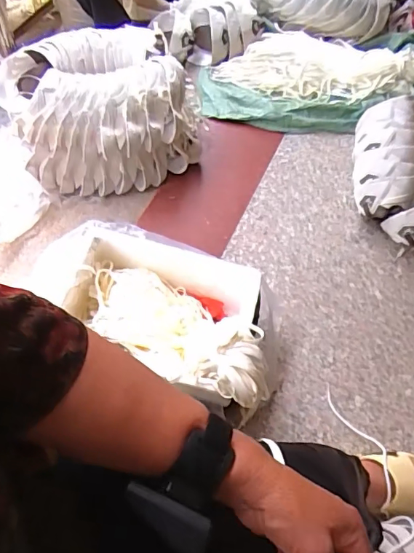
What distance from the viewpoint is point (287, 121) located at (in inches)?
52.91

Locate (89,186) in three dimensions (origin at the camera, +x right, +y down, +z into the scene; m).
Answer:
(-0.298, -0.224, 1.186)

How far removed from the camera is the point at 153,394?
1.088ft

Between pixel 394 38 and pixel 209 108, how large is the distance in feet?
1.970

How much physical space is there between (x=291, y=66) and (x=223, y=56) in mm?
212

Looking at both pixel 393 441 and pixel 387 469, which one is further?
pixel 393 441

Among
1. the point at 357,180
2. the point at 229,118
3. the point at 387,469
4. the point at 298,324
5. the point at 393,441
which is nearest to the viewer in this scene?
the point at 387,469

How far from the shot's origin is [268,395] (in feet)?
2.878

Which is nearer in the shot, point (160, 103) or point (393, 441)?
point (393, 441)

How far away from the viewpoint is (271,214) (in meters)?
1.166

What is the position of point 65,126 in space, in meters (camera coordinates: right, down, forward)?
(-0.316, -0.330, 1.054)

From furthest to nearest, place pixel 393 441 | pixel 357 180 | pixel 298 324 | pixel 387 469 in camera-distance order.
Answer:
pixel 357 180
pixel 298 324
pixel 393 441
pixel 387 469

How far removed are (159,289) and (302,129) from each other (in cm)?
72.1

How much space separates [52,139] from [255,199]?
1.642 feet

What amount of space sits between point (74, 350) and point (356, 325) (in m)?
0.814

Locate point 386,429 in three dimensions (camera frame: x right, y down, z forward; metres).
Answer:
(0.343, 0.294, 0.900)

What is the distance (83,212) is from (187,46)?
0.695m

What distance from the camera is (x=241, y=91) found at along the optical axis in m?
1.399

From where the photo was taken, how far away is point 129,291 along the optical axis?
870 millimetres

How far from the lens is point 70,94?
1.050m

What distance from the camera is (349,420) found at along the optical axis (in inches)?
35.50

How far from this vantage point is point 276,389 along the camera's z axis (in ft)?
3.000
